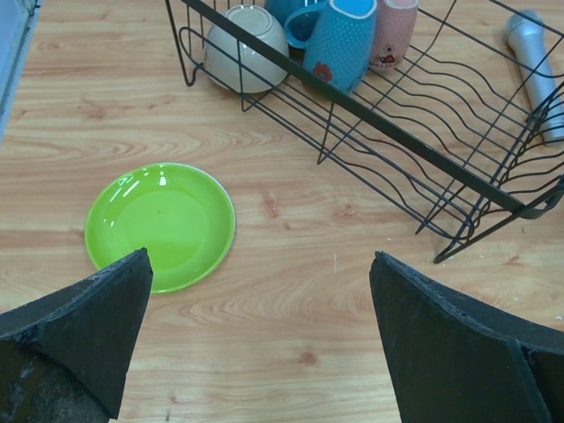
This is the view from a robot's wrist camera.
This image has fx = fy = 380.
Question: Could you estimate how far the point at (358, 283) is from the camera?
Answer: 0.410 metres

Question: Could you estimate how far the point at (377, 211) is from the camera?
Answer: 0.452 metres

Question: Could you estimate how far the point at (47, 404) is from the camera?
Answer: 0.075 metres

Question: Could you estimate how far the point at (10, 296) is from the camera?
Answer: 0.363 metres

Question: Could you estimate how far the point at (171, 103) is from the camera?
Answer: 0.496 metres

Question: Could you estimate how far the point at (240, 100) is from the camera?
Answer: 0.509 metres

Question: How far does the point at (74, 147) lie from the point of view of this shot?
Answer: 0.450 metres

